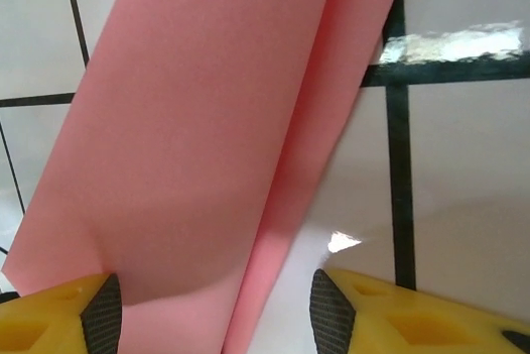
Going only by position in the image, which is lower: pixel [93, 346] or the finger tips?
pixel [93, 346]
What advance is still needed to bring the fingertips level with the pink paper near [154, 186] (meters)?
0.005
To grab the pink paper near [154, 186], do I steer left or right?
left
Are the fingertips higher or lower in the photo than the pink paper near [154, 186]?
lower
